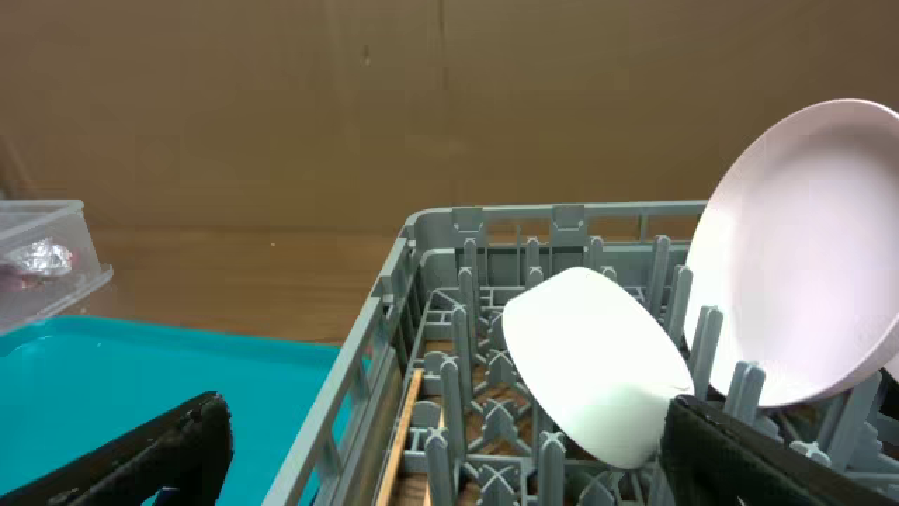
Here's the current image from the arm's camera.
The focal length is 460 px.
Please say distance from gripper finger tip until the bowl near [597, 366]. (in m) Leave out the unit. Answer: 0.148
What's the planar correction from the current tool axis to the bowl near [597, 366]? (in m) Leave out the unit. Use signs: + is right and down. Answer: 0.073, 0.072
